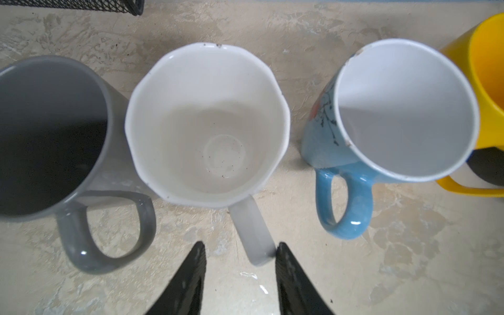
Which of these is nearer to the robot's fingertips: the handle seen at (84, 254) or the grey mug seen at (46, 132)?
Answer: The jaws are nearer to one of the handle seen at (84, 254) and the grey mug seen at (46, 132), namely the handle.
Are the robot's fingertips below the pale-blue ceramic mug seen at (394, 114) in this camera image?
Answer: Yes.
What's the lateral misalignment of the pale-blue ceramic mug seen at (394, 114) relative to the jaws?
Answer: To be in line with the pale-blue ceramic mug seen at (394, 114), the fingertips should slide 4.3 inches to the right.
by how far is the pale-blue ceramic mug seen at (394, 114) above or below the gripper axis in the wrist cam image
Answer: Looking through the wrist camera, the vertical separation between the gripper's forward line and the pale-blue ceramic mug seen at (394, 114) is 2.1 inches up.
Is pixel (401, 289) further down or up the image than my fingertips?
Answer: Pixel (401, 289) is further down in the image.
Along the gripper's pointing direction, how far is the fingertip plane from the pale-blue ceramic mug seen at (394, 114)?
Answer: Ignoring sideways offset, the pale-blue ceramic mug seen at (394, 114) is ahead of the fingertips along the gripper's pointing direction by 2.5 inches.
